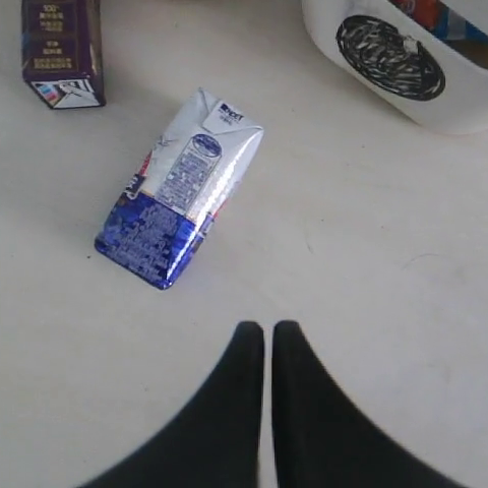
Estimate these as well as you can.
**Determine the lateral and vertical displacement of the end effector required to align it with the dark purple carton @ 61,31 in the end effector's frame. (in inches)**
4in left, then 3in up

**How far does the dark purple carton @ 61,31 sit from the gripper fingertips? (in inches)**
roughly 9in

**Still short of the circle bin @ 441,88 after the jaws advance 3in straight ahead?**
yes

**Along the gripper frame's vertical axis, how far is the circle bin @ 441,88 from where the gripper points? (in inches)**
2in up

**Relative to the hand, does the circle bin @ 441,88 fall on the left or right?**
right

